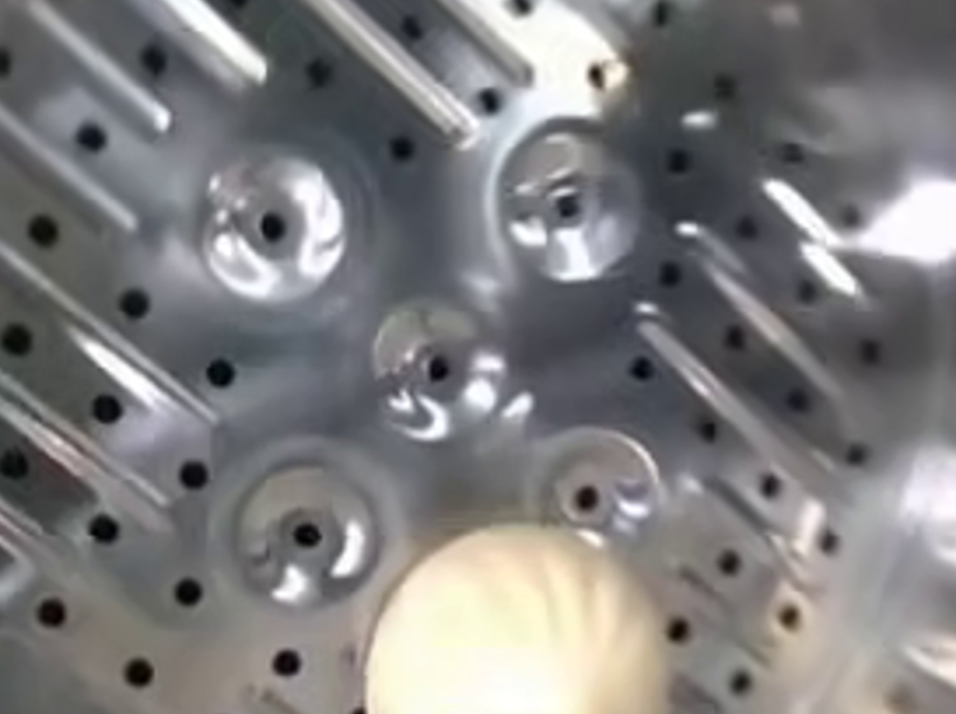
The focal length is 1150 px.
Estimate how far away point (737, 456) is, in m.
0.315
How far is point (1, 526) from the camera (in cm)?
26.9
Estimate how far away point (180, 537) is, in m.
0.281
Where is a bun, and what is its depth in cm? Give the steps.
Pixel: (502, 687)
Endpoints: (365, 687), (667, 687)
Size in the image = 667 − 365 = 302 px
True size ≈ 7.3 cm
Distance from the camera = focal length × true size / size in the image = 1150 × 7.3 / 302 = 27.8 cm
